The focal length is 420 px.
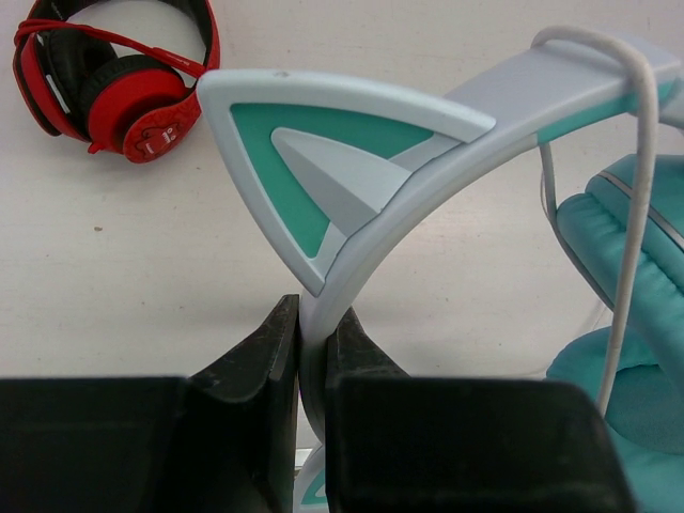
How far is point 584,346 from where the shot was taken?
0.583 ft

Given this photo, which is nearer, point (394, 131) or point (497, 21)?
point (394, 131)

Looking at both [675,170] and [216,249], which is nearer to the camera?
[675,170]

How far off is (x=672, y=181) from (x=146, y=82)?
33.4 cm

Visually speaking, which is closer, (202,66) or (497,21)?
(202,66)

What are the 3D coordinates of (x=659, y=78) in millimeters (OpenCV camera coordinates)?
(55, -31, 70)

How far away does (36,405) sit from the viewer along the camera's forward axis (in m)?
0.034

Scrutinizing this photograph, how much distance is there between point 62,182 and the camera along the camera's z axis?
0.381 metres

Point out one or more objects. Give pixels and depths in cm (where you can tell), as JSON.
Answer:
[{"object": "cat ear", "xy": [310, 150], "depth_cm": 8.0}, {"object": "pale band", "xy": [481, 118]}]

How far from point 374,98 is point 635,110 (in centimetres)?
4.6

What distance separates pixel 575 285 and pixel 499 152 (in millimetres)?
418

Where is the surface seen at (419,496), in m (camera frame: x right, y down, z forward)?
(0.006, 0.018, 0.031)

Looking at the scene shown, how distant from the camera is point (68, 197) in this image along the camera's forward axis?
0.381m

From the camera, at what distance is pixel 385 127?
0.254 ft

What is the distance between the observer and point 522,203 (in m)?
0.429

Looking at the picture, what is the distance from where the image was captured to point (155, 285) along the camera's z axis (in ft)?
1.262

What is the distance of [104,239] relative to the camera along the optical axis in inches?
15.05

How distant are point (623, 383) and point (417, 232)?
0.870 ft
